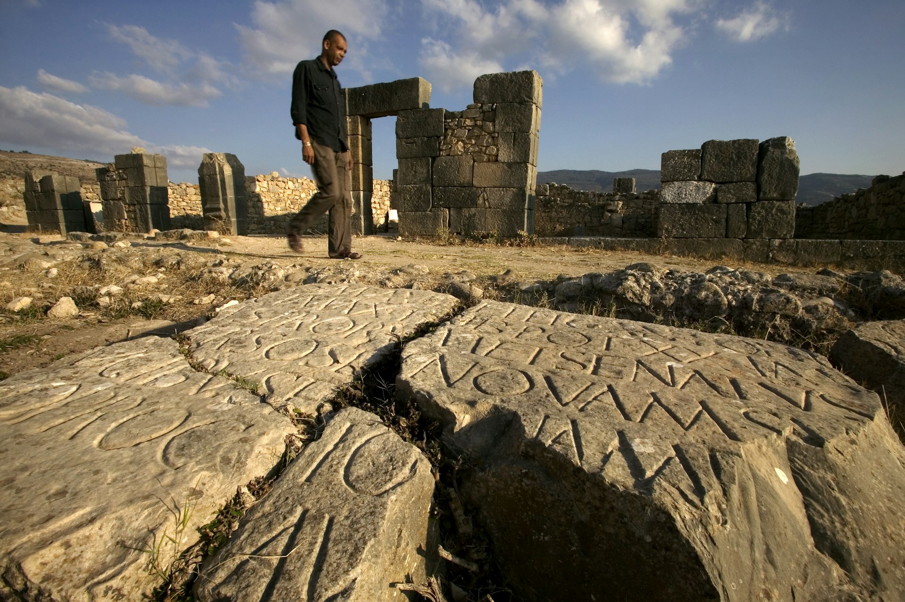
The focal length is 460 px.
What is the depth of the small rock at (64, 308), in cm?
368.9
